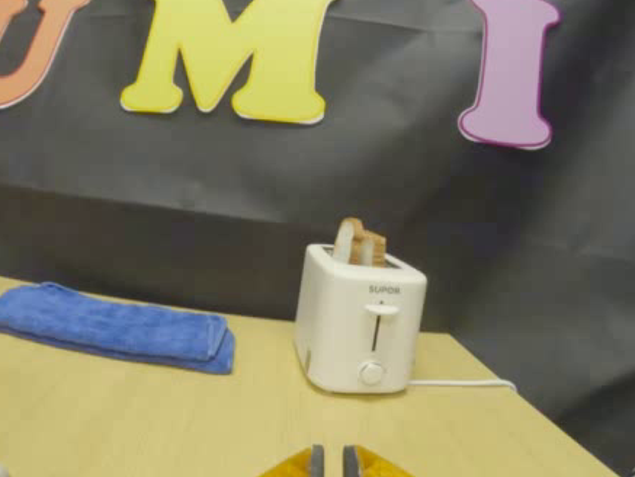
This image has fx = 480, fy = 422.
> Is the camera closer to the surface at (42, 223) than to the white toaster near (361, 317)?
no
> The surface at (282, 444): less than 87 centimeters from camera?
yes
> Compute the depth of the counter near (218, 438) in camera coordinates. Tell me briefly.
It's about 39.7 centimeters away.
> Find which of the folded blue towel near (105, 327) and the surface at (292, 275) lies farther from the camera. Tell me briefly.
Probably the surface at (292, 275).
